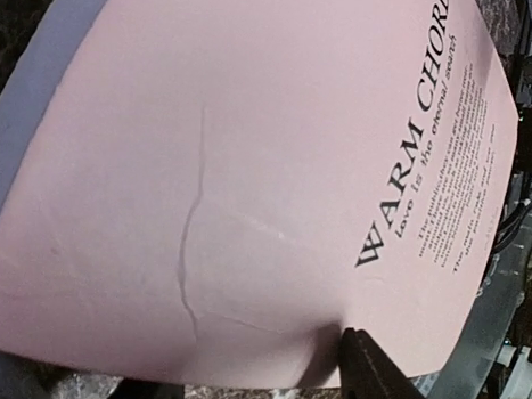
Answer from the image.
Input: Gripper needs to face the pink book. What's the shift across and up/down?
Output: Left 4 millimeters, up 58 millimeters.
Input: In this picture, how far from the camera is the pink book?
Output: 66 millimeters.
